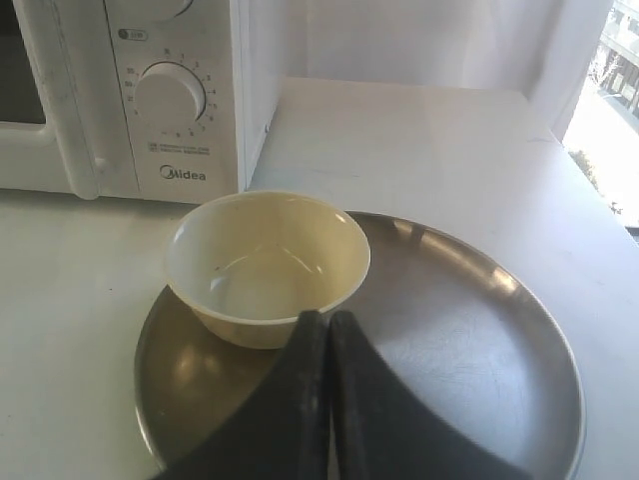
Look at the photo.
How far is the silver tray near 469,341 from where the picture was taken? (in metres)
Answer:
About 0.297 m.
Of the cream bowl near 267,264 and the surface at 237,433, which sits deeper in the scene?
Answer:
The cream bowl near 267,264.
i need the depth for the surface at 545,459
(in metres)
Answer:
About 0.236 m.
what is the distance from camera to the surface at 383,208 minus the distance to the surface at 31,32
(in metres)
Answer:
About 0.126 m.
between the surface at 401,352 and the surface at 406,179 which is further from camera
Answer:
The surface at 406,179.
At what distance from the camera does the surface at 401,302 appear? (in metres)
Answer:
About 0.321 m.
Estimate the real-world distance between the silver tray near 469,341 and the cream bowl near 267,264. (in metres)
Answer:
About 0.141 m.
Between the surface at 401,302 and the surface at 406,179, what's the distance? (in metres)
Answer:
About 0.182 m.
